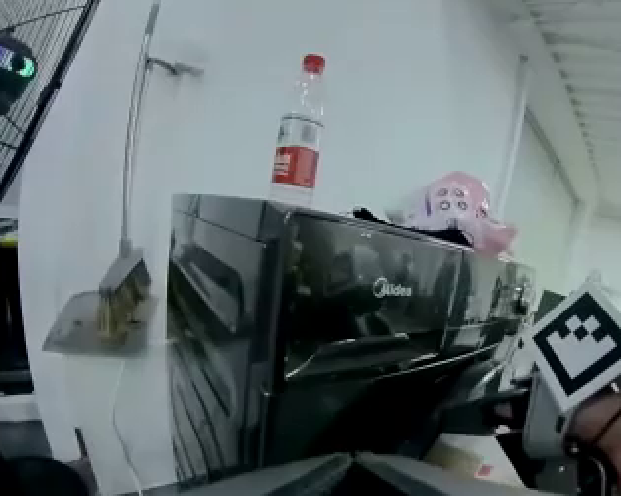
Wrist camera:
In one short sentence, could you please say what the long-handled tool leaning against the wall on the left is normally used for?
It looks like a broom, which is normally used for sweeping dirt off the floor.
Hey, which is nearer the camera, the point at (141, 167) or the point at (231, 364)?
point at (231, 364)
Out of the point at (143, 215) and the point at (413, 368), which is closer in?
point at (413, 368)
Depth of the machine near (306, 322) from the viewer? In centimetres, please.
20.8
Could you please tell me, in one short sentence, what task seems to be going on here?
A gripper seems to be reaching toward the front of a black Midea appliance, perhaps to operate or open it.
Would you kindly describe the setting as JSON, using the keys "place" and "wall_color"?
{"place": "indoor room", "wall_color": "white"}
What's the distance from my viewpoint to the point at (495, 72)? In centimetres, please.
162.7
